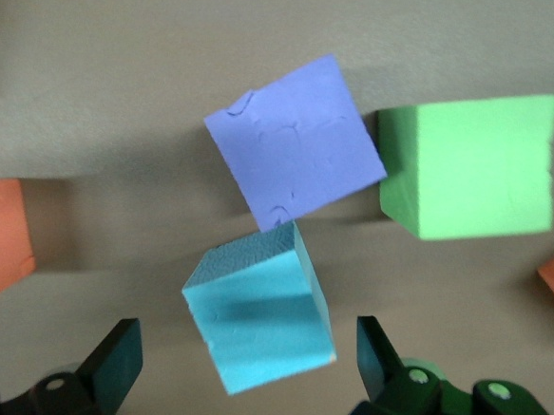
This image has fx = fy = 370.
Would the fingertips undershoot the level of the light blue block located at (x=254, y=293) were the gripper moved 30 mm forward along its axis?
No
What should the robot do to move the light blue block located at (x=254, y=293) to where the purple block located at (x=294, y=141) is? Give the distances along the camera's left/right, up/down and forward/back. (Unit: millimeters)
Right 18 mm, up 70 mm, back 13 mm
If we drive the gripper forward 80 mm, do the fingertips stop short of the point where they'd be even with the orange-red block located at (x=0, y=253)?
No
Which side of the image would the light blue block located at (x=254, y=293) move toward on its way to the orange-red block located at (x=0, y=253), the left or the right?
Left
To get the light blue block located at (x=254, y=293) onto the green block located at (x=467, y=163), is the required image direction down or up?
Up
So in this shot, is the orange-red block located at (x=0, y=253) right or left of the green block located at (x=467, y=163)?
Left
